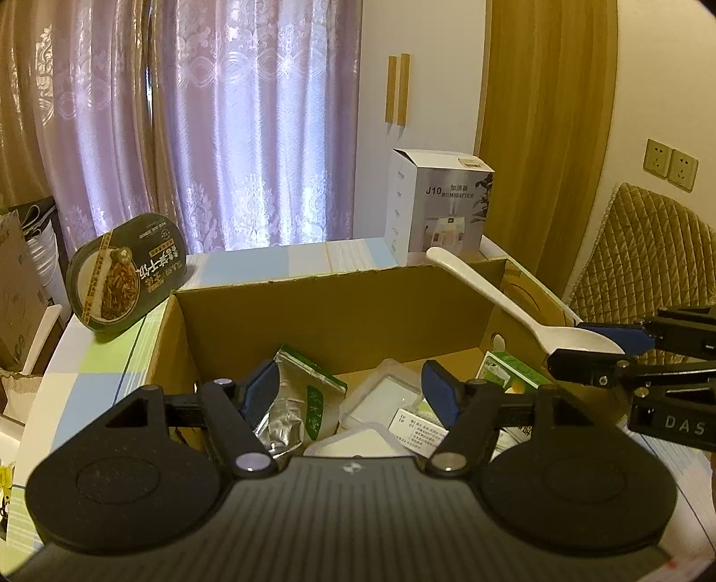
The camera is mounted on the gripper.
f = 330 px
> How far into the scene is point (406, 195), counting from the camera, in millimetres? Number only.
491
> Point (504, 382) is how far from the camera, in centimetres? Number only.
28.0
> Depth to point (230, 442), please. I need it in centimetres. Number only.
6.5
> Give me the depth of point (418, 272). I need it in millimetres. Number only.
305
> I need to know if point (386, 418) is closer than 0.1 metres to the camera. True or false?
False
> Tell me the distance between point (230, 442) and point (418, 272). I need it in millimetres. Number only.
260
